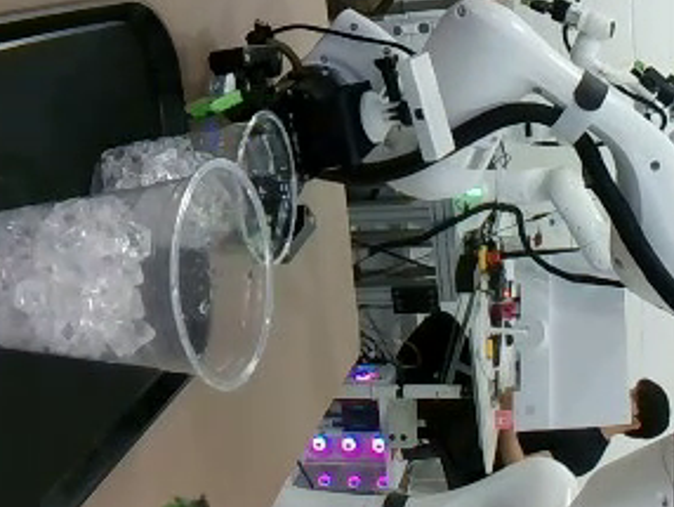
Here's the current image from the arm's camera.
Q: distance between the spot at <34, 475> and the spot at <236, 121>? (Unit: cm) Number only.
26.9
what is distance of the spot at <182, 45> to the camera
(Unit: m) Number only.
0.616
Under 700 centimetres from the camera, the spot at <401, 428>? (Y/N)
Y
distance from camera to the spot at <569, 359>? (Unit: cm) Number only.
262.7
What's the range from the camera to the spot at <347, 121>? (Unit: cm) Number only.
61.1
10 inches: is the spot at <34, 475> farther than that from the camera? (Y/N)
Y
